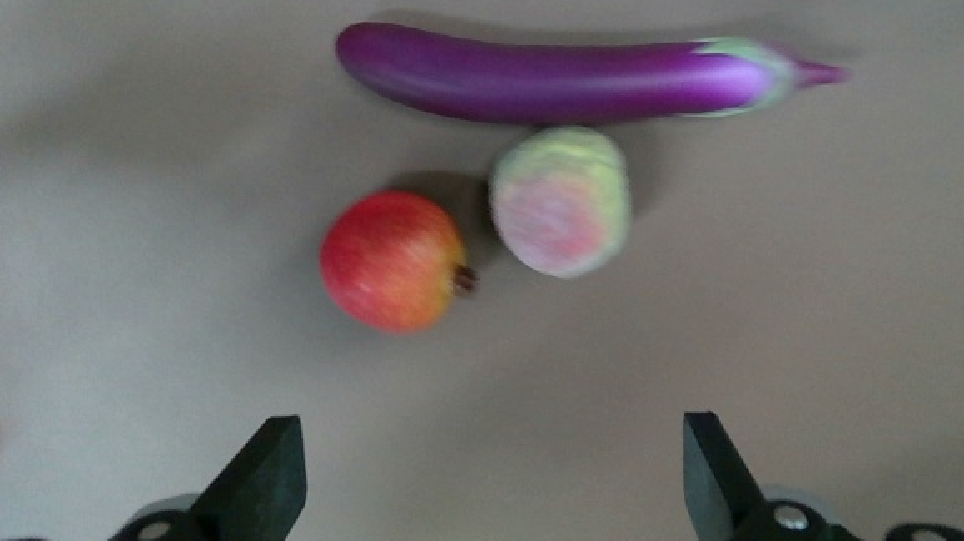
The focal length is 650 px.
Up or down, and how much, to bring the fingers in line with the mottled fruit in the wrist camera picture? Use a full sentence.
In the tool frame, the up-or-down offset from the tool line to the mottled fruit is 0.038 metres up.

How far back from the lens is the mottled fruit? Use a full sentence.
Judging by eye, the mottled fruit is 0.310 metres from the camera.

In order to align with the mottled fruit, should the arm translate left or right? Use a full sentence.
Aligning the TCP with the mottled fruit requires a shift to the right.

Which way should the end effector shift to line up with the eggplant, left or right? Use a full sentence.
The lateral correction needed for the eggplant is to the right.

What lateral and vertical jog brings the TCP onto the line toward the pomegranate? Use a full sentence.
The planar move that aligns the end effector with the pomegranate is 0.062 metres left and 0.003 metres up.

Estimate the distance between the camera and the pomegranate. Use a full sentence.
The range from the camera to the pomegranate is 0.335 metres.

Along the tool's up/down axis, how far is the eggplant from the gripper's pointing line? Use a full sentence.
Looking through the wrist camera, the vertical separation between the gripper's forward line and the eggplant is 0.097 metres up.

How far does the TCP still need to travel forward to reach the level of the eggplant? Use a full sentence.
Along the tool axis, the eggplant sits beyond the tool tip by 0.161 metres.

